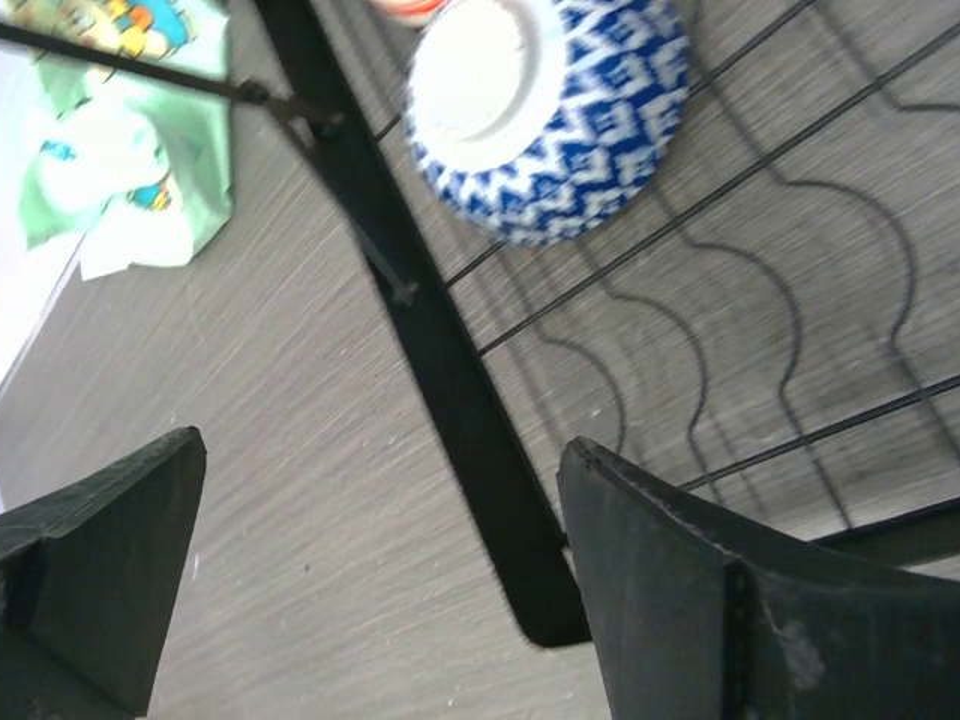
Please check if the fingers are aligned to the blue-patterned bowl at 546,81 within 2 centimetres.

No.

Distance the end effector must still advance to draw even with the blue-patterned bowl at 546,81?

13.6 centimetres.

